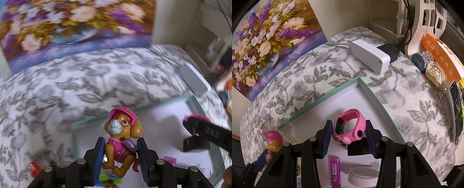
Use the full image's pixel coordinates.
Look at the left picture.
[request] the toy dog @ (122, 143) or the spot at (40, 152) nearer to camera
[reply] toy dog @ (122, 143)
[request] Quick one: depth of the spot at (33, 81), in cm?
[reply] 30.0
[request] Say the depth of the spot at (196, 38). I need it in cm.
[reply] 45.1
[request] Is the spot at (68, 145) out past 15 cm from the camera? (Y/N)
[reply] Y
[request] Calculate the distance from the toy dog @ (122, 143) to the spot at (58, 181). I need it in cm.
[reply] 6.8
